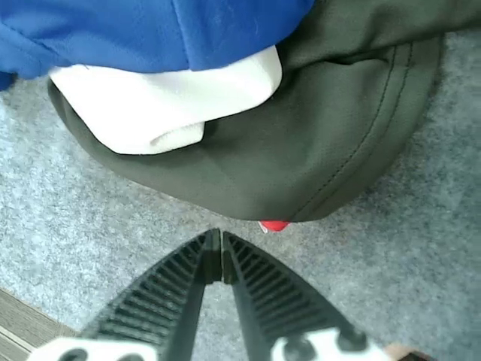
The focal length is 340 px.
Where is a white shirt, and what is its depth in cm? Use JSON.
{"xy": [158, 105], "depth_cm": 13.4}
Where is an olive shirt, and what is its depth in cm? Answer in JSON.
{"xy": [331, 144], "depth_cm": 13.5}
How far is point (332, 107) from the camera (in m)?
0.136
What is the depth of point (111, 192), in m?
0.213
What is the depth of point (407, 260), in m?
0.164
